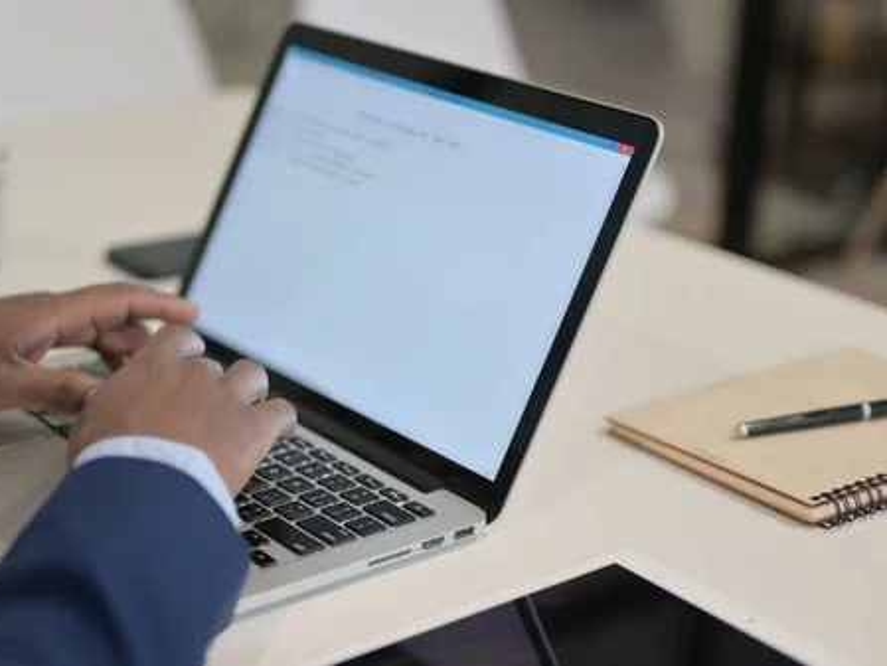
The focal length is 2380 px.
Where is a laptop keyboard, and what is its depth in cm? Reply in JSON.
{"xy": [301, 497], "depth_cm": 113.6}
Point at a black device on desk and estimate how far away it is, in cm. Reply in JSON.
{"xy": [155, 257], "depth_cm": 150.9}
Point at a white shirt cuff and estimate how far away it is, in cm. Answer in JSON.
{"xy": [168, 459], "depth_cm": 103.0}
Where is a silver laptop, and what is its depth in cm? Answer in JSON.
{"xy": [354, 311], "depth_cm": 124.3}
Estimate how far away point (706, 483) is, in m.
1.191
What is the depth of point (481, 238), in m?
1.193
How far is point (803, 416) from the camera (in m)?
1.223
